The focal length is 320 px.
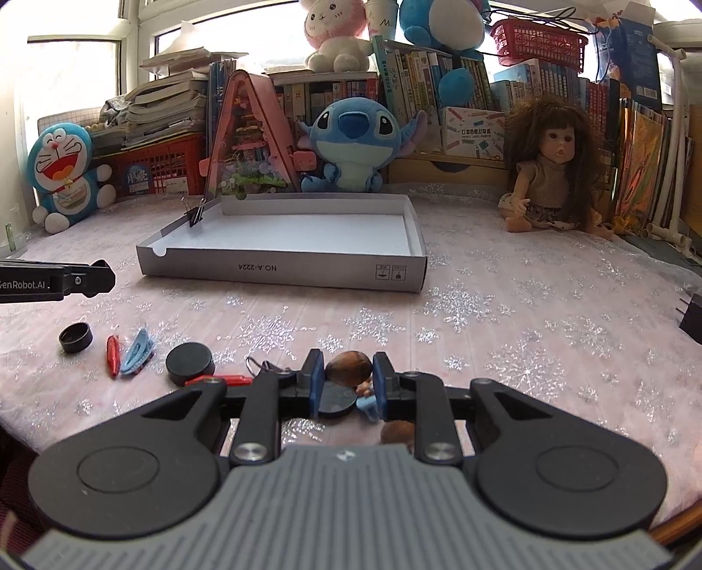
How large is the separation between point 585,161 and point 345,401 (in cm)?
52.2

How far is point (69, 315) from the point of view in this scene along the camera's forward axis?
0.800ft

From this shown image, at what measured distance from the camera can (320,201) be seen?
48.5 centimetres

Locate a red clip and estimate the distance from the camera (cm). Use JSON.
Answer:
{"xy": [113, 355], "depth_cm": 19.3}

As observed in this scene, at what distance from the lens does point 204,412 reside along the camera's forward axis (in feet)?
0.222

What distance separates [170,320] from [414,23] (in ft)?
2.162

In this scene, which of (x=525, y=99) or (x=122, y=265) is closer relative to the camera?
(x=122, y=265)

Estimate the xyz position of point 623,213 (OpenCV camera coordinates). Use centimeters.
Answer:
(57.5, -13.6, 48.9)

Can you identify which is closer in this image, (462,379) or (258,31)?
(462,379)

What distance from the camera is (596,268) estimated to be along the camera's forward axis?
332 millimetres

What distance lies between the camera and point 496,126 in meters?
0.523

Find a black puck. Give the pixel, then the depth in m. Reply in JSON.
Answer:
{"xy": [190, 358], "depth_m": 0.194}

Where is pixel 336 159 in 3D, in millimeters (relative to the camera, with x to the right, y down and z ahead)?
(-16, -189, 496)

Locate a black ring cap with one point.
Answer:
(76, 336)

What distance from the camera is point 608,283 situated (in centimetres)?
29.8

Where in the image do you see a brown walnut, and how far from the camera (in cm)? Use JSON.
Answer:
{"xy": [349, 367], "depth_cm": 14.1}

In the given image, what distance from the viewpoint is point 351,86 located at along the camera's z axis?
1.826 feet

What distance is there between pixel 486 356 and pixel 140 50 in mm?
1166

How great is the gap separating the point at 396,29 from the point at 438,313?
0.624 metres

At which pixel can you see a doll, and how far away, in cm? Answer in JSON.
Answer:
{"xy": [549, 171], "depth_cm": 44.5}

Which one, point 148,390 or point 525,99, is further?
point 525,99

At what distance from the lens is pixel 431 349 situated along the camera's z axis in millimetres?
225

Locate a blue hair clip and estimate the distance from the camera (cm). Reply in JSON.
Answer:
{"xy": [138, 351], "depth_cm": 19.7}
